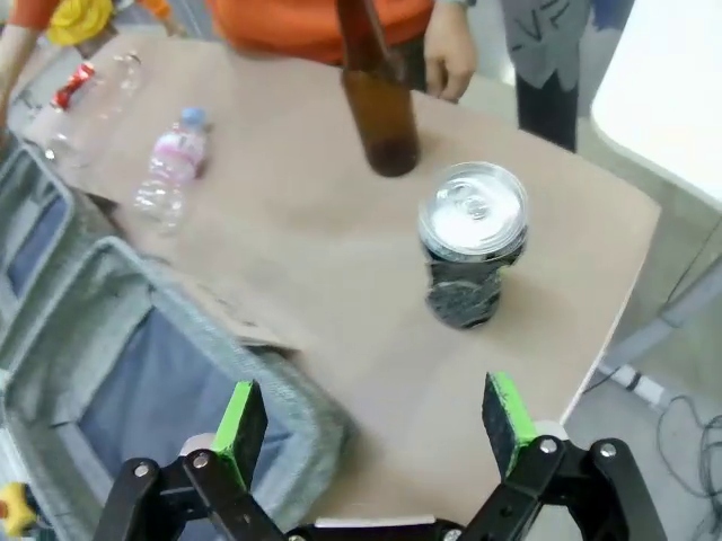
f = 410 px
Input: Which sits further from the lens, point (139, 149) or the dark can @ (472, 242)?
Output: point (139, 149)
Input: Which sits further from the lens, point (226, 299) or point (687, 264)?
Output: point (687, 264)
Input: Which sits further from the lens, point (589, 49) or point (634, 82)?
Output: point (589, 49)
Input: Which sits further from the lens, point (556, 472) or point (413, 259)?
Output: point (413, 259)
